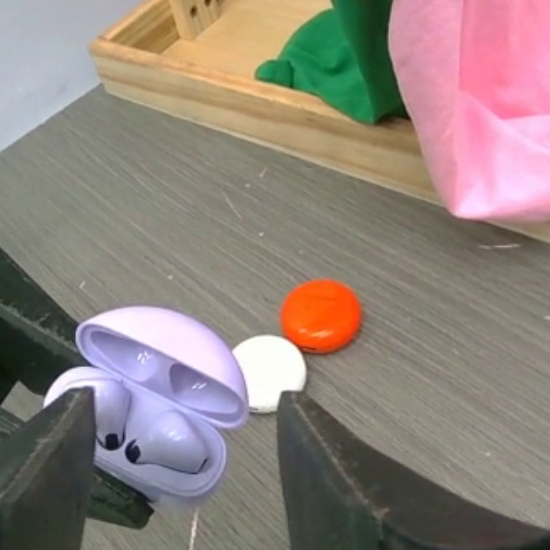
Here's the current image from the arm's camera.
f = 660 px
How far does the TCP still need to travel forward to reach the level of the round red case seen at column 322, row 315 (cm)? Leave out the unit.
17.8
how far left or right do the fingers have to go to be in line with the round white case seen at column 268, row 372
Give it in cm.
4.5 to the right
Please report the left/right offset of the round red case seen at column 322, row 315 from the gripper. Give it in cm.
7.9 to the right
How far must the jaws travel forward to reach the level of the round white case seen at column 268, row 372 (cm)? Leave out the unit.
14.6
